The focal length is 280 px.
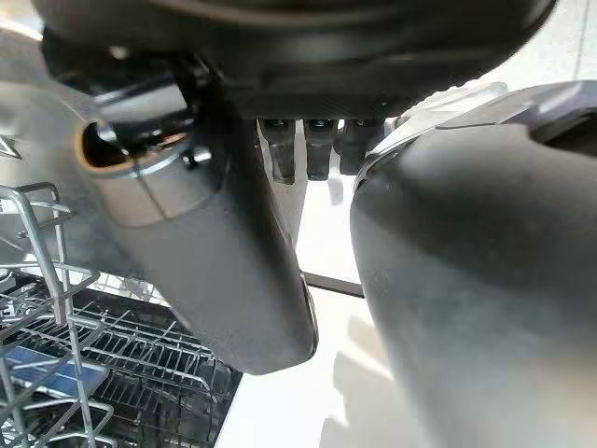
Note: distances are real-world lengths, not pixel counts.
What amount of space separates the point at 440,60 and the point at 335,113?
21mm

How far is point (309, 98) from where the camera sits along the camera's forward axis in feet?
0.184

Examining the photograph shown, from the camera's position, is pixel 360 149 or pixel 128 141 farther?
pixel 360 149

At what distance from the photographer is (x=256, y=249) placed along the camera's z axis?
63mm

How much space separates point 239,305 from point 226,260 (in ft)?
0.064

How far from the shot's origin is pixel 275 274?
0.230 ft

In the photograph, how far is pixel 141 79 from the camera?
0.039m

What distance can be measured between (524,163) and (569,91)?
0.042m

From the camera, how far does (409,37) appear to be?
0.043 metres

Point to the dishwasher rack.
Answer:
[55,364]

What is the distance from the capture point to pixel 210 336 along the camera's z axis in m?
0.087

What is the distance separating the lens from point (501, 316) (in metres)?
0.061

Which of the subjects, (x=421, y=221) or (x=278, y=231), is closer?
(x=278, y=231)

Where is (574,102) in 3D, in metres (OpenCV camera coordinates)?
(0.086, -0.041, 0.088)

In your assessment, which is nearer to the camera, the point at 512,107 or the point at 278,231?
the point at 278,231

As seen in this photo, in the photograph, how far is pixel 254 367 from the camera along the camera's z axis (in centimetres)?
10.0

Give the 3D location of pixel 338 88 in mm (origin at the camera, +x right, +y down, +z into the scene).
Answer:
(8, -28, 55)
